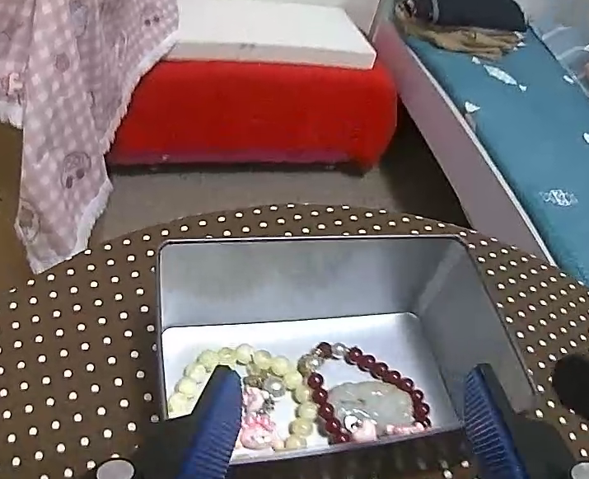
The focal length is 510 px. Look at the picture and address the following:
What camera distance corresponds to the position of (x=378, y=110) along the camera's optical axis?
1.328m

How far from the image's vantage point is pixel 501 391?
0.100 metres

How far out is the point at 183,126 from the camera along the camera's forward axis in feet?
4.021

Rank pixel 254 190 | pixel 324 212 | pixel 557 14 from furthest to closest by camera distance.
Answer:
pixel 557 14
pixel 254 190
pixel 324 212

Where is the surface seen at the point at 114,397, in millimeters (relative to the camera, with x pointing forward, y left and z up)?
(223, 86, -73)

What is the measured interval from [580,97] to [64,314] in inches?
58.77

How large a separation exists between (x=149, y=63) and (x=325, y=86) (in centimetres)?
43.8

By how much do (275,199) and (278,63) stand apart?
0.371 m

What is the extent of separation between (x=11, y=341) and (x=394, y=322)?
20.8cm

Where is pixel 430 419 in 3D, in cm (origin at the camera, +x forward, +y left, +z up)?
(24.0, -6.7, -9.1)

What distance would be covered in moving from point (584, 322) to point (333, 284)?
0.191 m

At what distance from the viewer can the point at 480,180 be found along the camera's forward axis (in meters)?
1.020

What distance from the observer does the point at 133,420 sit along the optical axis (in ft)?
0.714

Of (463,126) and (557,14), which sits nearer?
(463,126)

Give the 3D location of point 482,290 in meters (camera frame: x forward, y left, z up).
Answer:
(0.221, -0.085, -0.023)

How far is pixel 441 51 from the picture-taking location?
4.141 feet

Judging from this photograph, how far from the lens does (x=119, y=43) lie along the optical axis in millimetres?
906

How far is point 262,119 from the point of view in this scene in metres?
1.272

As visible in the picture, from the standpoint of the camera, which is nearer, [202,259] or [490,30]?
[202,259]

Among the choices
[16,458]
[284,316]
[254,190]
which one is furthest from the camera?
[254,190]

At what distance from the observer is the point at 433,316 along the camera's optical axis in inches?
10.44

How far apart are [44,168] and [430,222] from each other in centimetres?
50.4

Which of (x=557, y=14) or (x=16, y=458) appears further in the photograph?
(x=557, y=14)
